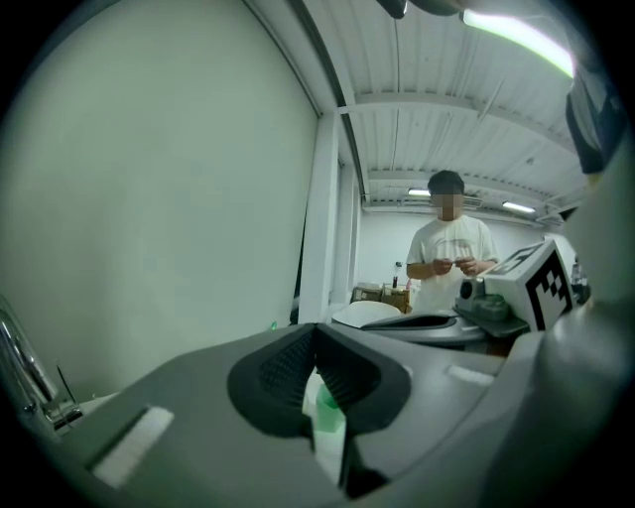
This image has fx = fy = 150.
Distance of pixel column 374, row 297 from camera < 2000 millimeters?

no

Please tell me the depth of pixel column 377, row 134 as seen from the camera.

approximately 173.9 centimeters

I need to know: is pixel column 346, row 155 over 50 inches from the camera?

yes

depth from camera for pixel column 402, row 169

approximately 245.1 centimeters

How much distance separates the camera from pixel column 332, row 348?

approximately 8.6 centimeters

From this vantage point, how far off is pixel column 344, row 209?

approximately 212.5 centimeters

